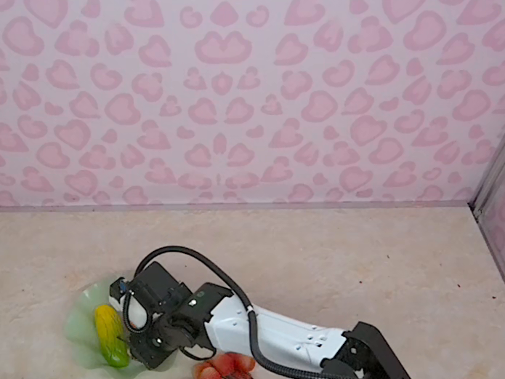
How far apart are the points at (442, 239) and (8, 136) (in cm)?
95.6
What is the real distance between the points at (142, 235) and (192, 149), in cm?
21.4
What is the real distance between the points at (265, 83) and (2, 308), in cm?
67.4
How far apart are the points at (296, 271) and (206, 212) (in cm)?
24.7
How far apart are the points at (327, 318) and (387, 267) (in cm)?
19.4
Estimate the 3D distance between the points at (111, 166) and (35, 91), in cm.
22.5
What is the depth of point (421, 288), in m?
1.096
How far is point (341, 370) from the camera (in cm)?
56.4
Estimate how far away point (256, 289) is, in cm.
109.8
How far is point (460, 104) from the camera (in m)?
1.074
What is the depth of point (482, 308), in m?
1.059
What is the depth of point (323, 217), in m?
1.222
